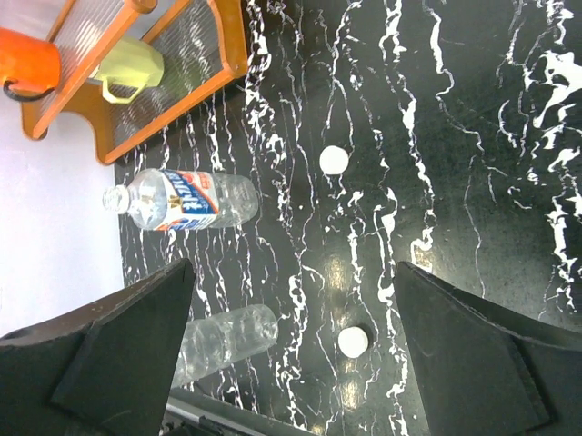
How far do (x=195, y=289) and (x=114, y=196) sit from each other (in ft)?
0.91

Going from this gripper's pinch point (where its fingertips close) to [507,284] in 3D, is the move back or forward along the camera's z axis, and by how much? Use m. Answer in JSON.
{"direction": "forward", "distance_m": 0.152}

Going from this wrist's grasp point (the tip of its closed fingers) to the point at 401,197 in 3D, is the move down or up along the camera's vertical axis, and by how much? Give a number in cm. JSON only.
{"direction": "up", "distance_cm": 4.4}

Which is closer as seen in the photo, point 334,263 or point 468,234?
point 468,234

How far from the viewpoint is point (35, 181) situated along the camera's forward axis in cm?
76.8

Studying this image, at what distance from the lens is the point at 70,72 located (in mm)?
566

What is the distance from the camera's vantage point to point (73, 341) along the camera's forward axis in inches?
2.83

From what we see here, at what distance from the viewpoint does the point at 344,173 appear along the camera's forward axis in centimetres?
40.8

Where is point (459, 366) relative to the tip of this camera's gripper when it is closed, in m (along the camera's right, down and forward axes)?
(0.043, 0.017, -0.060)

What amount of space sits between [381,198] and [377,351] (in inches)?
6.54

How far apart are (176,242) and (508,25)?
573 mm

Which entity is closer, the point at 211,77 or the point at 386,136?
the point at 386,136

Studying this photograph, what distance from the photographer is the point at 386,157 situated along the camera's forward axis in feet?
1.22

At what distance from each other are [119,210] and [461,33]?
1.260ft

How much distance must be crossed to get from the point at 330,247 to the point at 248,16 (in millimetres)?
354

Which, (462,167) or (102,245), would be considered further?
(102,245)

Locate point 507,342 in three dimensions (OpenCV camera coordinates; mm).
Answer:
(41, 24, 68)

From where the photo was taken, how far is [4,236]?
28.27 inches

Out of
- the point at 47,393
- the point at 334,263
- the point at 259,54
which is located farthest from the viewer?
the point at 259,54

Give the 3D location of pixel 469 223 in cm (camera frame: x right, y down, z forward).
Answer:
(15.8, 0.2, 32.0)

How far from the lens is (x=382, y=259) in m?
0.38

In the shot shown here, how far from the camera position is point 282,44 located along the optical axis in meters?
0.47

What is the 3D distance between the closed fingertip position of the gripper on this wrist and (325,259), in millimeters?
285

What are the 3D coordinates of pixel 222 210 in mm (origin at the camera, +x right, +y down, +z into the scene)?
(-92, -15, 456)

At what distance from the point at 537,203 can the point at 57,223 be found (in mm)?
887

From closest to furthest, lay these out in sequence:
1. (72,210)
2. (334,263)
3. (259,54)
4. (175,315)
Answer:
1. (175,315)
2. (334,263)
3. (259,54)
4. (72,210)

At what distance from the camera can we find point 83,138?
0.85 metres
